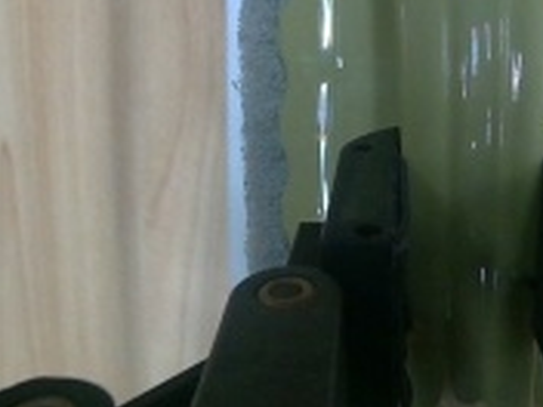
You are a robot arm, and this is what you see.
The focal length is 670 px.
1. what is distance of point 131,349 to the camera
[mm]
242 millimetres
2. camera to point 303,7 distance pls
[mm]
110 millimetres
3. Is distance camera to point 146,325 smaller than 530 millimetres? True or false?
true
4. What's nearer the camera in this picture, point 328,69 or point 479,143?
point 479,143
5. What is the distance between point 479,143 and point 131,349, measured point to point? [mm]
179 millimetres
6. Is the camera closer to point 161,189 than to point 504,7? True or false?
false
